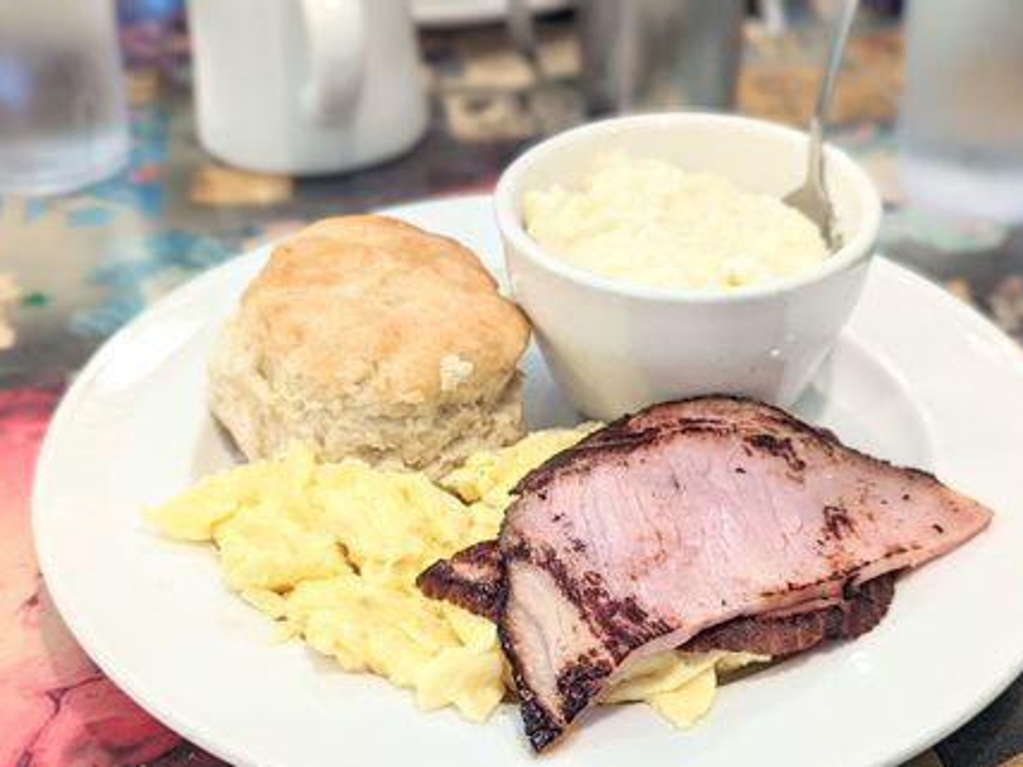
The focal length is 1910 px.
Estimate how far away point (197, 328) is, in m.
0.61
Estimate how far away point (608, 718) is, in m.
0.48
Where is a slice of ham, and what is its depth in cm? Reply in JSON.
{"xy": [696, 541], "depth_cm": 50.2}
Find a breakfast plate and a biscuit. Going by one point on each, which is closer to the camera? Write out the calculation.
Breakfast plate: pixel (622, 756), depth: about 46.8 cm
Biscuit: pixel (371, 350), depth: about 53.9 cm
Depths: 46.8 < 53.9
Answer: breakfast plate
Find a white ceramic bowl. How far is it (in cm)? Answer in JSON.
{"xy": [677, 323], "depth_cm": 53.7}
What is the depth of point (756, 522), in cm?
50.8
